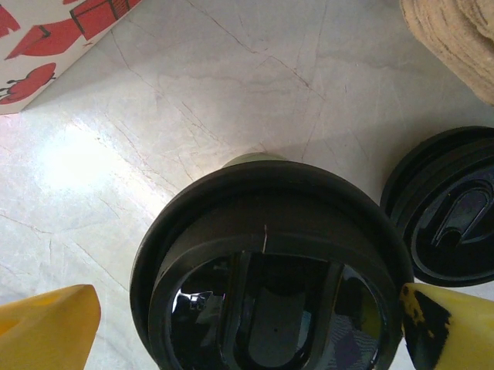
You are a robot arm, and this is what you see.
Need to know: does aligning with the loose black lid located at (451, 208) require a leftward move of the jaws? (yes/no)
No
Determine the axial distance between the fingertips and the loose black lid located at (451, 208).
Approximately 8.0 cm
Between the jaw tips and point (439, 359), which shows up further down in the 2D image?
Point (439, 359)
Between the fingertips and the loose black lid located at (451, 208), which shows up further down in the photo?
The fingertips
